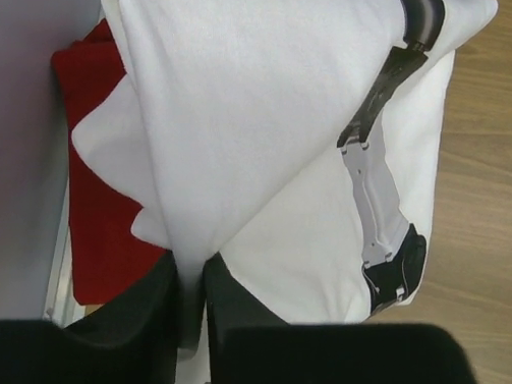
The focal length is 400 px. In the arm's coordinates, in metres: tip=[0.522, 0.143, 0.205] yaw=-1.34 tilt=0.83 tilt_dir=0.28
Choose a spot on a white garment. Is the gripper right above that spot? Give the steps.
White garment: pixel (250, 69)
Where the gripper would land: (192, 251)
Gap right in the image ≈ 0.022 m
Gap up in the image ≈ 0.066 m
Image right, in the arm's axes = (cos(yaw), sin(yaw)) = (cos(-1.34), sin(-1.34)) = (0.229, -0.973)
Image up, in the arm's axes = (-sin(yaw), cos(yaw)) = (0.973, 0.229)
Move = gap right × image right + gap up × image up = 0.022 × (0.229, -0.973) + 0.066 × (0.973, 0.229) = (0.069, -0.006) m
Target = tip + move = (0.522, 0.143) + (0.069, -0.006) = (0.591, 0.137) m
Distance to move = √(0.069² + (-0.006)²) = 0.069 m
Lined up (within 0.02 m)? 0.069 ≥ 0.02, so no
